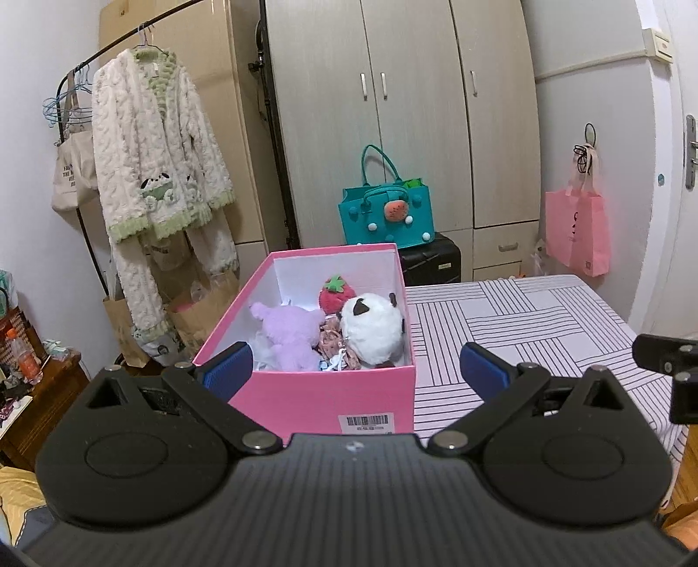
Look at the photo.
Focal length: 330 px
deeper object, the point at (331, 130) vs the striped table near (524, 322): the point at (331, 130)
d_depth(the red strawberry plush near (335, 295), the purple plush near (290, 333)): 11.3 centimeters
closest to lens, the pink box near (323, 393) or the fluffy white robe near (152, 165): the pink box
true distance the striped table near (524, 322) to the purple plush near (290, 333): 33.4 centimeters
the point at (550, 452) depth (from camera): 4.8 centimeters
